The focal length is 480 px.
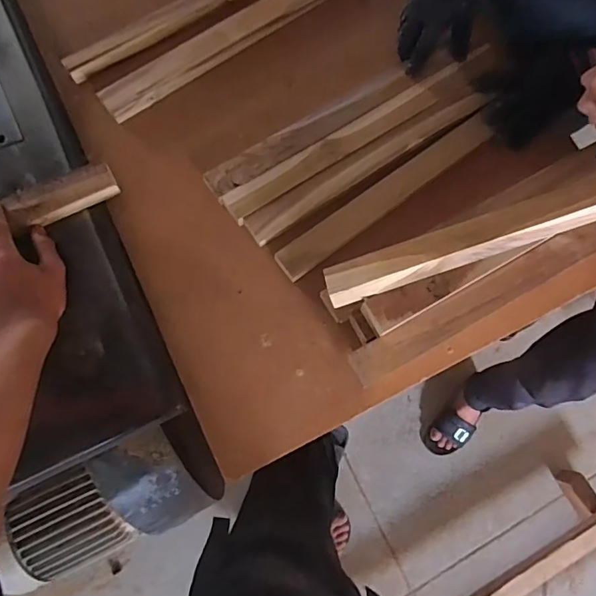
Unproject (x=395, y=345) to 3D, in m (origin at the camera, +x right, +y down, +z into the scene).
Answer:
(0.108, 0.053, 0.526)

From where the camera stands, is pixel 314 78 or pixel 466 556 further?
pixel 466 556

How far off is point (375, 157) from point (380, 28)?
0.749 feet

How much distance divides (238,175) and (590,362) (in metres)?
0.63

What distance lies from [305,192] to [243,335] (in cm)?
20.8

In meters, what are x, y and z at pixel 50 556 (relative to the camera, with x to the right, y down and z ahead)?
(-0.433, 0.454, 0.880)

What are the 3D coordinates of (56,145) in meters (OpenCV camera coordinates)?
(-0.310, -0.197, 0.636)

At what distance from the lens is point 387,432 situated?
135.5cm

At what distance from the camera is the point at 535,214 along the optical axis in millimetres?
479

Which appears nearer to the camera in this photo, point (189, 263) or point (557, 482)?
point (189, 263)

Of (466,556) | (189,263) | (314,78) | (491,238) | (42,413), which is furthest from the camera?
(466,556)

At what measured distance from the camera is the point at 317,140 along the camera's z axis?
0.66m

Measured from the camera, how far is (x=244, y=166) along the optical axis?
64.5 cm

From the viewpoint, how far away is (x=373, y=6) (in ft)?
2.38

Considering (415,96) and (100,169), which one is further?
(415,96)

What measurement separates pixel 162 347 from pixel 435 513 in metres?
1.06

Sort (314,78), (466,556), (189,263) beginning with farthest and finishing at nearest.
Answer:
(466,556) → (314,78) → (189,263)

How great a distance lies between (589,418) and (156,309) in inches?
51.30

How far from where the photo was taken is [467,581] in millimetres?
1295

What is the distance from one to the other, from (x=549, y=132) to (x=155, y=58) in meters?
0.58

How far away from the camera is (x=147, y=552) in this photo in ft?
4.19

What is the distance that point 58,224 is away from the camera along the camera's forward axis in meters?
0.60

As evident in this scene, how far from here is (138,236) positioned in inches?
24.68
